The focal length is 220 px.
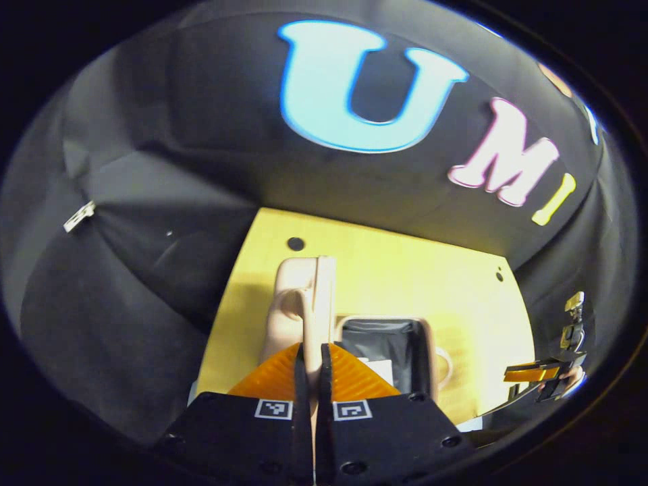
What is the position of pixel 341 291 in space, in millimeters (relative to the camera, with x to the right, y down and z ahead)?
(43, 137, 529)

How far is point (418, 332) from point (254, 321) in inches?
14.66

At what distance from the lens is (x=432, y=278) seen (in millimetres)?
610

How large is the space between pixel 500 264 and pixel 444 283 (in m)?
0.44

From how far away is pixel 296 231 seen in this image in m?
0.63

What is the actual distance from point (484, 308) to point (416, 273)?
1.062ft

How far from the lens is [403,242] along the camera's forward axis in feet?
2.26

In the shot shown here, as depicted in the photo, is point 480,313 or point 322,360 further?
point 480,313

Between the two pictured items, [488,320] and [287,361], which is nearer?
[287,361]

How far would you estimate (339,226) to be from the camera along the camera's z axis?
0.68 m

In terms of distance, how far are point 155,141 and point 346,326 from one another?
0.69 m

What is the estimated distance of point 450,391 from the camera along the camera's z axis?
0.36 metres

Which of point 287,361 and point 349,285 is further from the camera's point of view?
point 349,285

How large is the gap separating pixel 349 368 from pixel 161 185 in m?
0.66

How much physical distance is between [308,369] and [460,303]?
0.66m

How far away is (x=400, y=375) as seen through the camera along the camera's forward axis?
383 mm

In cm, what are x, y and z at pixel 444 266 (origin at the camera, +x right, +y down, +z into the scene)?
(40.8, 8.7, 65.7)

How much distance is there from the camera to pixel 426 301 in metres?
0.55

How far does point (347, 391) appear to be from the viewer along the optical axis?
0.08 metres

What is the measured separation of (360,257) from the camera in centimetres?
61.0

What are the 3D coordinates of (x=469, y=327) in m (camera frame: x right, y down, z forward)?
(0.448, 0.291, 0.510)
